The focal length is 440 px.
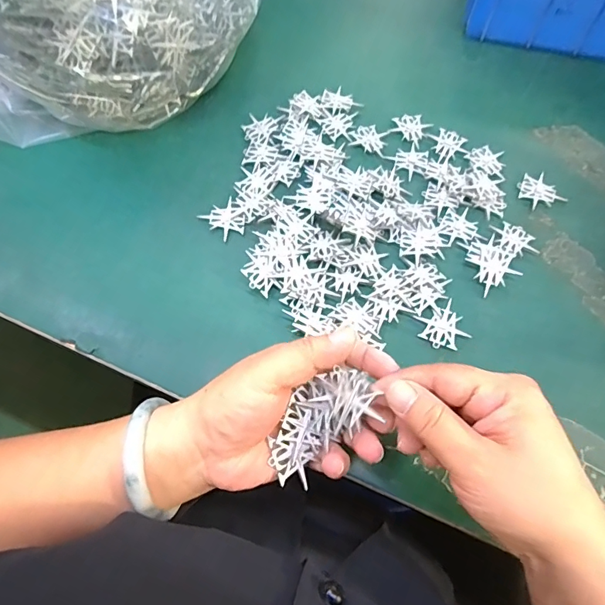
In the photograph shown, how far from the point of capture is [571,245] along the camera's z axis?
1.176ft

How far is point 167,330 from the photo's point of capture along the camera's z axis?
0.324 m

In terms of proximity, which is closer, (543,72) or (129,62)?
(129,62)

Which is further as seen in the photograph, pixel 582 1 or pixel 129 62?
pixel 582 1

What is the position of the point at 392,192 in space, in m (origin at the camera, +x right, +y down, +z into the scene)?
(0.076, -0.092, 0.367)

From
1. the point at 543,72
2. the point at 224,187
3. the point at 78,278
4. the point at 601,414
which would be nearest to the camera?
the point at 601,414

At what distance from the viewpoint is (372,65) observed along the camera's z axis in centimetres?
44.2

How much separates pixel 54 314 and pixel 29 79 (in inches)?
7.68

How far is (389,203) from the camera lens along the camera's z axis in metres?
0.362

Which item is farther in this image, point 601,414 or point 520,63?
point 520,63

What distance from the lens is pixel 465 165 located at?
385 millimetres

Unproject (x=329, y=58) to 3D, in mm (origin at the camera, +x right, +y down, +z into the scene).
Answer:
(28, -248, 445)

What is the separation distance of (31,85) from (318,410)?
350 mm

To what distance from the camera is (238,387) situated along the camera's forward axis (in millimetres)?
224

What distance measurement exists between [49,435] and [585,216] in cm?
42.9

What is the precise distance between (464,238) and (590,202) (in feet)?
0.389

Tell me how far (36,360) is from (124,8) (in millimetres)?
937

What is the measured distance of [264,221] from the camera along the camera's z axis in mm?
356

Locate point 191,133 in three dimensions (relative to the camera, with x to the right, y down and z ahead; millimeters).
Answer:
(-102, -156, 404)

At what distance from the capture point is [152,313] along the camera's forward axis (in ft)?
1.075

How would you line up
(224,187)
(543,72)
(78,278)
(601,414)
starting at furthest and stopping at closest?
(543,72) > (224,187) > (78,278) > (601,414)

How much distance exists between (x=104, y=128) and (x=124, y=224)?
100mm

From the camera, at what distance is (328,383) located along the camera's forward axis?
0.261 meters
